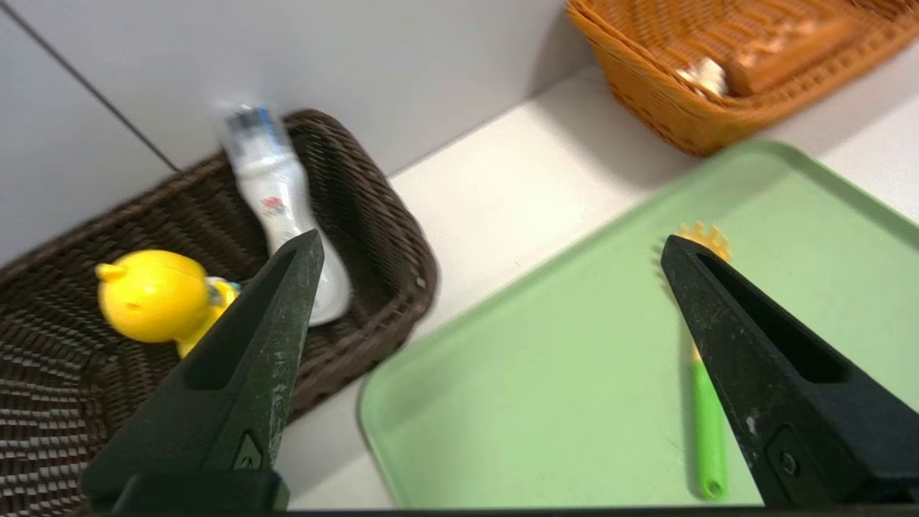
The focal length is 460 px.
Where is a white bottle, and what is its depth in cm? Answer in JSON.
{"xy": [276, 194], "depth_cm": 30.1}
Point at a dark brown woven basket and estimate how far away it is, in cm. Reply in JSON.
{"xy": [388, 237], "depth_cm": 29.0}
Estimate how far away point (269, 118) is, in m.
0.30
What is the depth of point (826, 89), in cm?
28.9
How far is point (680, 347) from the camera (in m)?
0.30
